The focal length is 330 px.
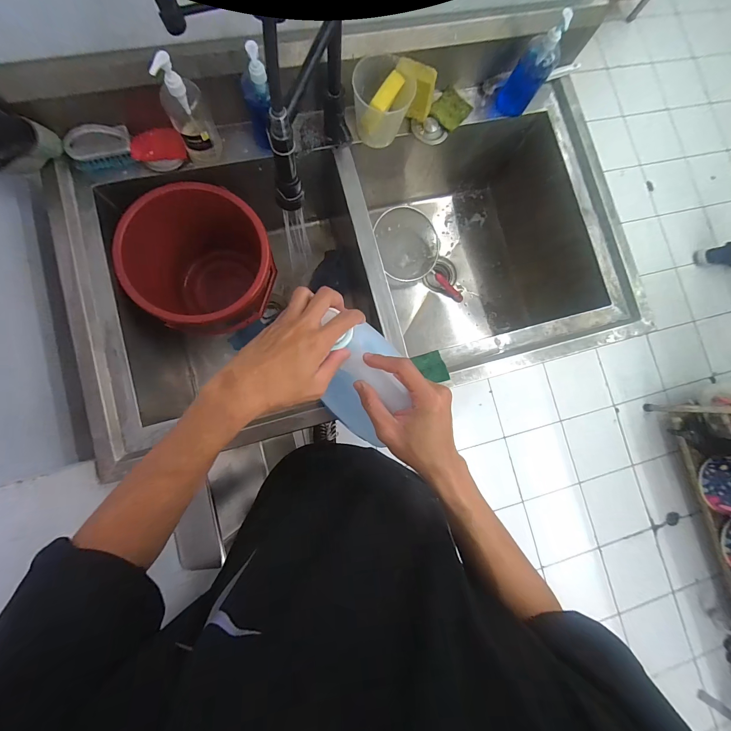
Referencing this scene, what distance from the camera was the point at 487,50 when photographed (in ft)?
2.40

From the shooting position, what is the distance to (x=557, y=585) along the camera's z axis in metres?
1.68

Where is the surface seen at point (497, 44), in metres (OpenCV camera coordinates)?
(0.290, -0.711, 0.721)

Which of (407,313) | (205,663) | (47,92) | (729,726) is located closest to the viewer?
(205,663)

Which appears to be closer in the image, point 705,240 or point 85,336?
point 85,336

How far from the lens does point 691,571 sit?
161.9 centimetres

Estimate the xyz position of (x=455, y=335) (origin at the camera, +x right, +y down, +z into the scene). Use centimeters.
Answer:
(27.2, -9.4, 101.6)

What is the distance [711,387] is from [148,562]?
87.44 inches

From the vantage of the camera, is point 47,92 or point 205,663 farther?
point 47,92

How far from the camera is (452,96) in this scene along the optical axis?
0.76m

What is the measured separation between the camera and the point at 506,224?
3.406ft

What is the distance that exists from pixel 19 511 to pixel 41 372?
31.0 cm

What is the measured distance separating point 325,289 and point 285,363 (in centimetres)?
9.6

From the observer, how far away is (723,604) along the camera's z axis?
1566 mm

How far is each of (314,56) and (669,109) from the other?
2.48 meters

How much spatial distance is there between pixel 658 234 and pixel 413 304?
164.0cm

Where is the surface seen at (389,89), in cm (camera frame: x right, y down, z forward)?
(4.7, -54.3, 64.2)

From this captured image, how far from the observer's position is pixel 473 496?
1.241 feet

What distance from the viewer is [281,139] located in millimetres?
411

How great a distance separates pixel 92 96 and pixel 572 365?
188.5 centimetres

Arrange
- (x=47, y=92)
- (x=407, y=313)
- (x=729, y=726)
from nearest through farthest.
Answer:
(x=47, y=92), (x=407, y=313), (x=729, y=726)

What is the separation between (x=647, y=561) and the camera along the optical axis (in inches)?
63.49

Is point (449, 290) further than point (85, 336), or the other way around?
point (449, 290)
